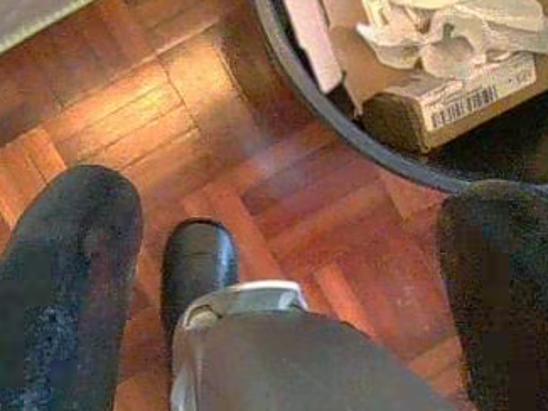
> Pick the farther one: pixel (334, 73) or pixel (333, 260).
pixel (333, 260)
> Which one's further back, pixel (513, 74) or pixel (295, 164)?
pixel (295, 164)
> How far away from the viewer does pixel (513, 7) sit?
17.4 inches
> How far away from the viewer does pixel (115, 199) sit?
3.6 inches
